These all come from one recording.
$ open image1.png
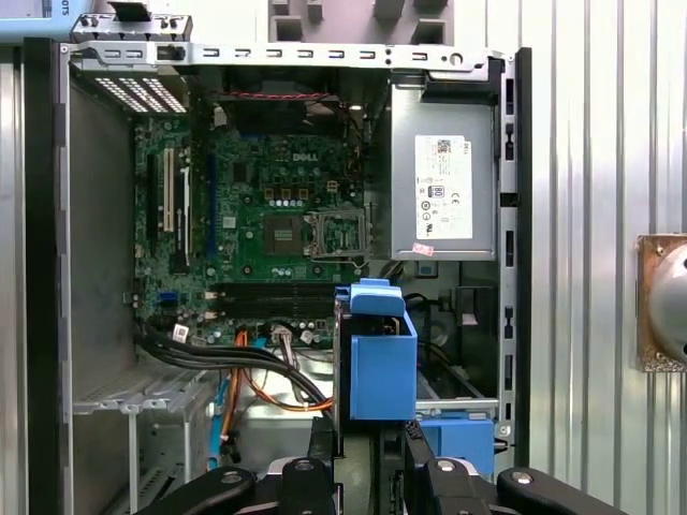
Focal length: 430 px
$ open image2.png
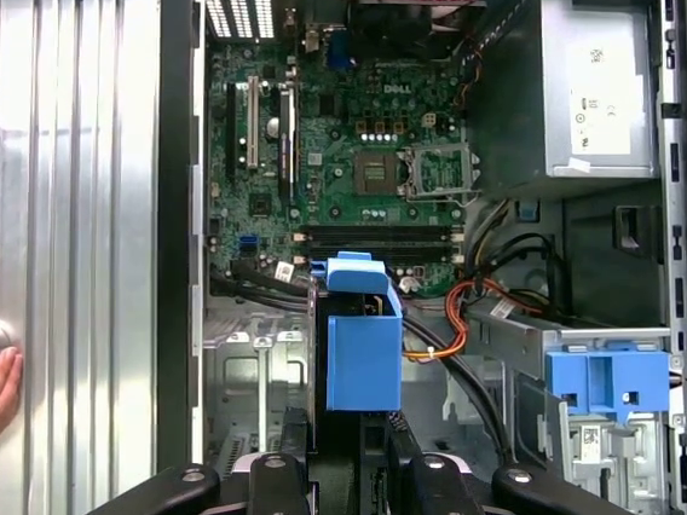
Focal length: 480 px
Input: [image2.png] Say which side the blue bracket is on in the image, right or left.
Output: right
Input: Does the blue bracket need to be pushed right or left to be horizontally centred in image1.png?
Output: right
